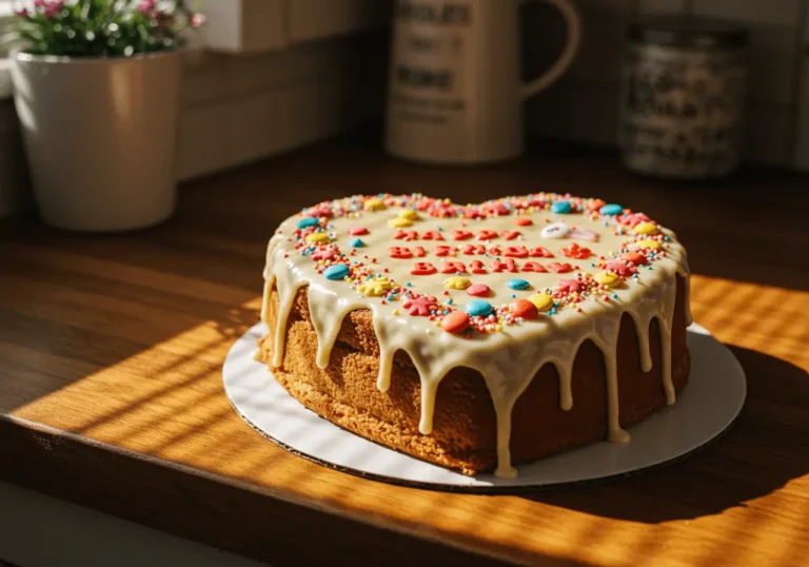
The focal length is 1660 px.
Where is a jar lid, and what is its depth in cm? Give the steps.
Position in the image: (690, 33)
Endpoints: (629, 28), (749, 36)
Apparent size = sqrt((749 - 629)^2 + (36 - 28)^2) = 120 px
Real size ≈ 9.4 cm
Distance = focal length * real size / apparent size = 1660 * 9.4 / 120 = 130.0 cm
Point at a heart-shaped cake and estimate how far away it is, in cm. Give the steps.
Position in the image: (477, 323)
Endpoints: (262, 313), (683, 332)
Apparent size = sqrt((683 - 262)^2 + (332 - 313)^2) = 421 px
Real size ≈ 22.6 cm
Distance = focal length * real size / apparent size = 1660 * 22.6 / 421 = 89.1 cm
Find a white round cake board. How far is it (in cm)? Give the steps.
Position in the image: (551, 471)
Endpoints: (252, 425), (732, 421)
Apparent size = sqrt((732 - 252)^2 + (425 - 421)^2) = 480 px
Real size ≈ 26.0 cm
Distance = focal length * real size / apparent size = 1660 * 26.0 / 480 = 89.9 cm
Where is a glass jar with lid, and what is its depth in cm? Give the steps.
Position in the image: (684, 97)
Endpoints: (675, 177), (692, 17)
Apparent size = sqrt((692 - 675)^2 + (177 - 17)^2) = 161 px
Real size ≈ 12.7 cm
Distance = focal length * real size / apparent size = 1660 * 12.7 / 161 = 130.9 cm
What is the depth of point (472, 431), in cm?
85.7
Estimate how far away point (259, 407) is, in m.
0.92
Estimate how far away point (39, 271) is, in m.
1.11
